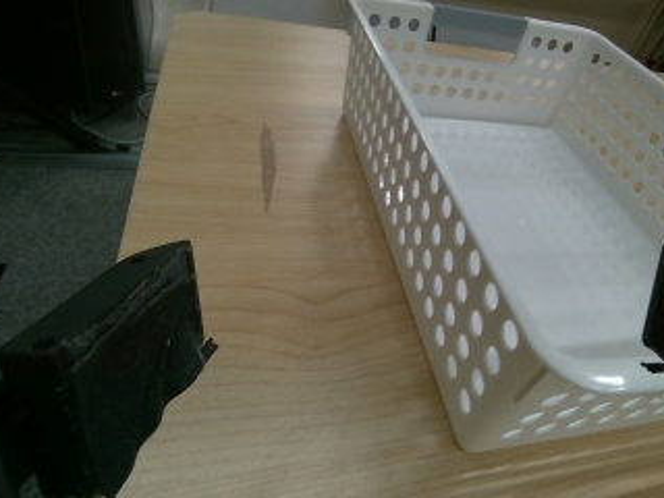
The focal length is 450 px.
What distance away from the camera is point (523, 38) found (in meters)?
0.335

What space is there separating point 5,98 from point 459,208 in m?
1.286

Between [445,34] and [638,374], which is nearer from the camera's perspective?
[638,374]

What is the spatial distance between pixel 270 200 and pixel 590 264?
199 millimetres

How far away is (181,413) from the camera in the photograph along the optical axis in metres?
0.176

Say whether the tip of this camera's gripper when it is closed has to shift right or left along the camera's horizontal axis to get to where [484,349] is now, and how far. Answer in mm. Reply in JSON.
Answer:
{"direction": "right", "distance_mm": 32}

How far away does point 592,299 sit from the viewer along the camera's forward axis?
0.243 metres

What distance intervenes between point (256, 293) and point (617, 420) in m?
0.168

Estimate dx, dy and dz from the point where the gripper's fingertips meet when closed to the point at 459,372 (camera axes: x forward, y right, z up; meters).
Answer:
(0.062, 0.029, -0.046)

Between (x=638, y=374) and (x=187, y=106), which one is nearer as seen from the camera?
(x=638, y=374)

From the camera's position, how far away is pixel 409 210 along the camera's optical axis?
0.705 feet

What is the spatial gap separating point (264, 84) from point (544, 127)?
24.3cm

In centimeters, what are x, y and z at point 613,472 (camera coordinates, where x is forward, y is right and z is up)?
(17.8, 11.9, -9.4)

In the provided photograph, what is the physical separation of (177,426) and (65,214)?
1.063 m

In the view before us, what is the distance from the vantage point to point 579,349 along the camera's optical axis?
0.713 ft

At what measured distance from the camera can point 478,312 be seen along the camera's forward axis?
155 millimetres

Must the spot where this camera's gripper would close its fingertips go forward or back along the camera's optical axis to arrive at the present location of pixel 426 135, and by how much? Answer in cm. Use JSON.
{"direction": "forward", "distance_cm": 7.8}

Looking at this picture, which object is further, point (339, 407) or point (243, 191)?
point (243, 191)

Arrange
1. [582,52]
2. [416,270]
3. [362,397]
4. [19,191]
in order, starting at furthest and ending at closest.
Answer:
[19,191], [582,52], [416,270], [362,397]

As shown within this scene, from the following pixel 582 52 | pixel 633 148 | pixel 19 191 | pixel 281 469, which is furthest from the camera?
pixel 19 191

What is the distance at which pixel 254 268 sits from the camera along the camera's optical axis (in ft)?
0.753

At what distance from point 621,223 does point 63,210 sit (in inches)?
44.44

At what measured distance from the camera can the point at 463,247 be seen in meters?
0.162

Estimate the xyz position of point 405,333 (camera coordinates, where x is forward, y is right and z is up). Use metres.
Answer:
(0.215, 0.036, -0.041)

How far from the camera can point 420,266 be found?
0.680ft

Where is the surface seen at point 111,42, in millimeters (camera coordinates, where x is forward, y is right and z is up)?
(1177, -548, 516)

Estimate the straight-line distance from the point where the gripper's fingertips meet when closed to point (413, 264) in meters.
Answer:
0.105
